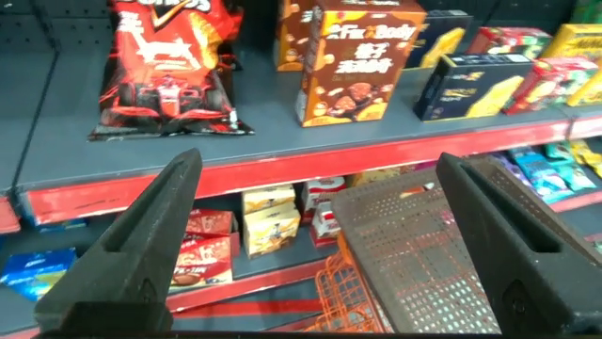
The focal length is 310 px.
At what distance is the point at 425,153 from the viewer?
1.634 ft

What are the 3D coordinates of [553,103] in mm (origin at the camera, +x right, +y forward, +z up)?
(467, 566, 123)

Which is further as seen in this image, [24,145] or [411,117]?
[411,117]

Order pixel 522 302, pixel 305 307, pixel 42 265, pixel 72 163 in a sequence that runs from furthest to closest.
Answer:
pixel 305 307, pixel 42 265, pixel 72 163, pixel 522 302

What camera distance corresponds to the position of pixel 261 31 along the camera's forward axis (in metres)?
0.573

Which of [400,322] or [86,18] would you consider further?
[86,18]

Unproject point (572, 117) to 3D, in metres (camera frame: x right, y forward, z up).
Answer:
(0.511, 0.577, 0.098)

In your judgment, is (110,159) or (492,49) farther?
(492,49)

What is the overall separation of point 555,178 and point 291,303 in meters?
1.007

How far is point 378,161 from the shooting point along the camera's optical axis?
474 millimetres

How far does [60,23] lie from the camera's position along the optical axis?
46.5 centimetres

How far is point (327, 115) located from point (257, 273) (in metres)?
0.449

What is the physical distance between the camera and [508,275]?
8.1 cm

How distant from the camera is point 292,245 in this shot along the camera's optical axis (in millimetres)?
776

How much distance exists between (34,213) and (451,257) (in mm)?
605

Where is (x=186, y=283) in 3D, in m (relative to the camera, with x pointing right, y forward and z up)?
(-0.246, 0.654, -0.246)

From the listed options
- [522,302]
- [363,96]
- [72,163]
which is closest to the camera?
[522,302]

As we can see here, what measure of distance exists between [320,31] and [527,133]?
0.451m

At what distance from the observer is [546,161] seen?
43.23 inches

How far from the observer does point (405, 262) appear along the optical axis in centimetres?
50.8

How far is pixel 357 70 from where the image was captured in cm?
40.1

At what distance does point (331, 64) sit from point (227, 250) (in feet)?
1.405

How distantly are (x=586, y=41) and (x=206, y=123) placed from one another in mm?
744
